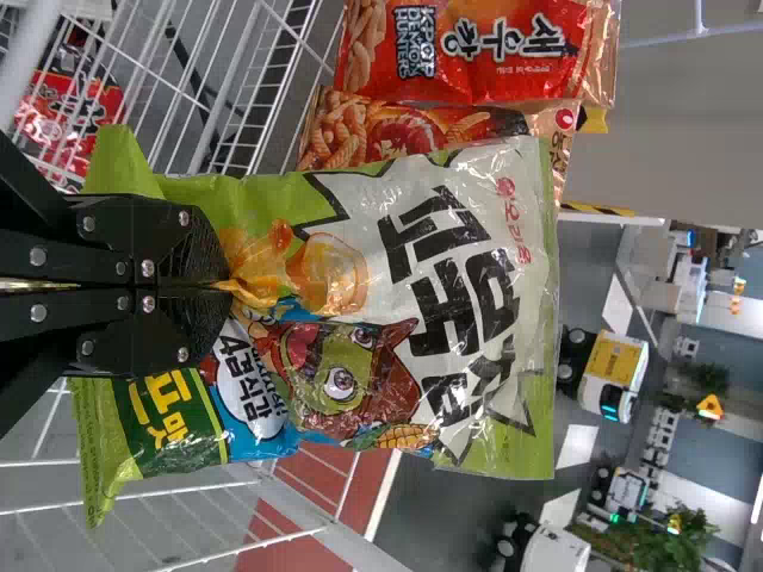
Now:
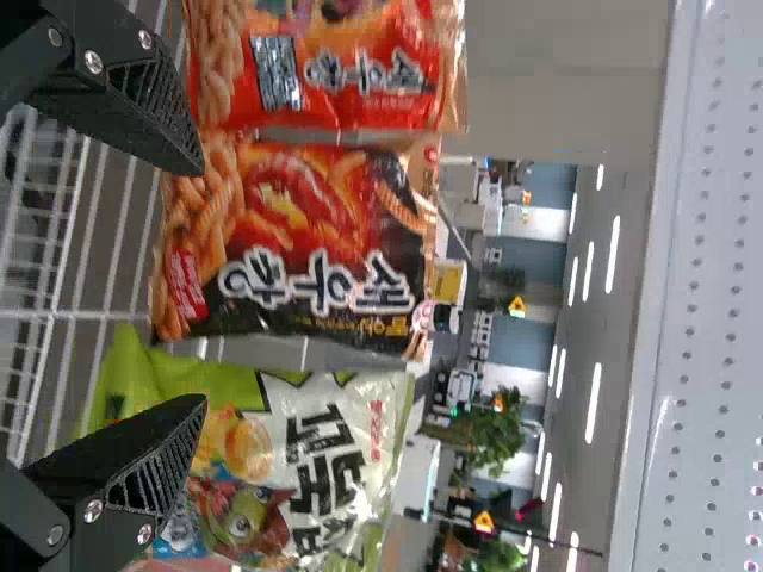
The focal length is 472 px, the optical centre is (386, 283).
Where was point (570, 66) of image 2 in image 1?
out of view
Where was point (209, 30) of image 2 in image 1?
[360, 4]
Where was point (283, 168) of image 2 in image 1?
[405, 124]
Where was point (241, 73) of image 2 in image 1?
[382, 42]
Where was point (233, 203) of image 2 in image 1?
[355, 156]
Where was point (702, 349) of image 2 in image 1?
out of view
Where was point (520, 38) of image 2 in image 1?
[736, 81]
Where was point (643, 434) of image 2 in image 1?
out of view
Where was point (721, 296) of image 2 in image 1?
out of view
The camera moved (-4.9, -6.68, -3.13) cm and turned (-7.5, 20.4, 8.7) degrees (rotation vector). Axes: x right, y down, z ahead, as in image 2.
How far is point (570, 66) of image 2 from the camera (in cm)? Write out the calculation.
Same point in image 1: out of view, so can't triangulate
Depth ~ 134.6 cm
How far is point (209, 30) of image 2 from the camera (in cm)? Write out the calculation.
Same point in image 1: (360, 4)
Lens distortion: small
Corrected for the turn = (360, 4) rotated by (7.5, -20.4, -8.7) degrees = (109, -103)
Disparity in y = -103 - 30 = -133 px
Pixels from centre = -103 - 283 = -386 px
Depth = (focal length * move down - pixels from centre * move ahead) / disparity = (472 * (-6.68) - (-386) * (-3.13)) / (-133) = (-3152.96 - 1208.18) / (-133) = -4361.14 / (-133) = 32.8 cm
